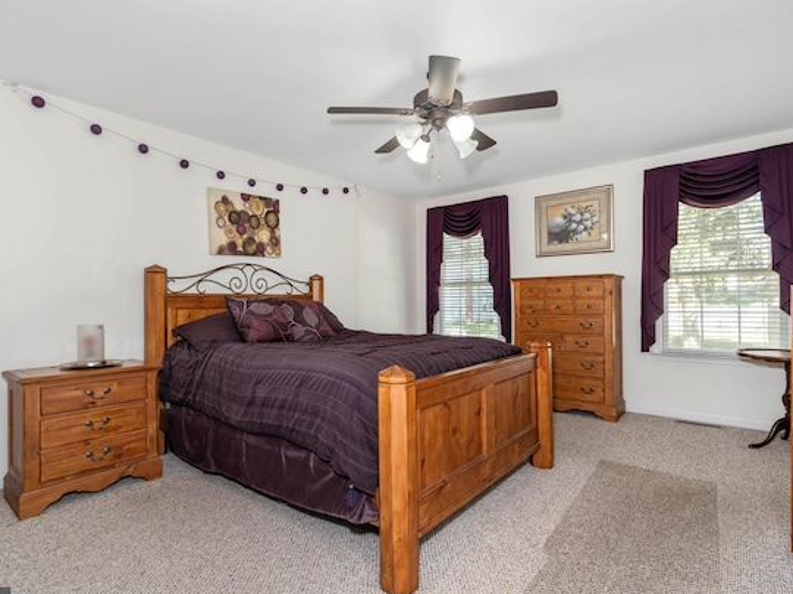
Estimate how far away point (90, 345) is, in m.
2.63
